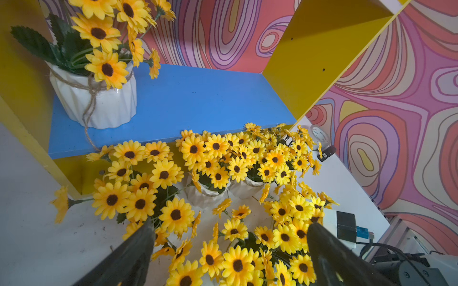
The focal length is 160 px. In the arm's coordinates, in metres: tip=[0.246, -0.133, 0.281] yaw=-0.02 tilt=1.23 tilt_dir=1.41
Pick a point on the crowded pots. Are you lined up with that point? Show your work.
Crowded pots: at (210, 192)
Where the gripper would land, going straight down: (191, 258)
Error right in the image: about 0.036 m
Error up in the image: about 0.109 m
Image right, in the arm's axes = (cos(yaw), sin(yaw)) = (cos(-0.02), sin(-0.02)) = (1.000, -0.020)
Image up, in the arm's axes = (-sin(yaw), cos(yaw)) = (0.020, 1.000)
Move = error right * image right + error up * image up = 0.036 * (1.000, -0.020) + 0.109 * (0.020, 1.000) = (0.038, 0.108) m
New position = tip + move = (0.246, -0.133) + (0.038, 0.108) = (0.284, -0.025) m
Length of the move = sqrt(0.038^2 + 0.108^2) = 0.114 m
Lined up (within 0.02 m)? 0.114 >= 0.02, so no
